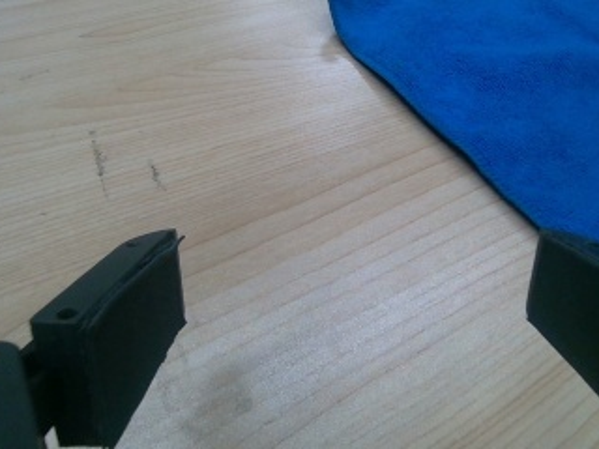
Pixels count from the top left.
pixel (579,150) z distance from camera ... 188 millimetres
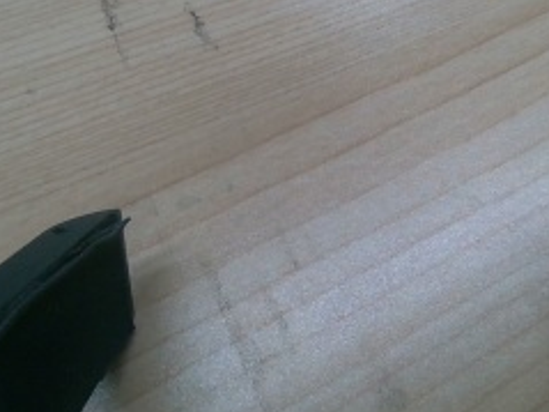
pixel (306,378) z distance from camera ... 93 millimetres
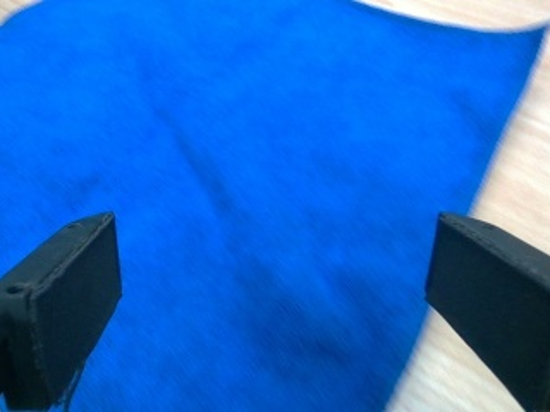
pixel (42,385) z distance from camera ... 60 millimetres
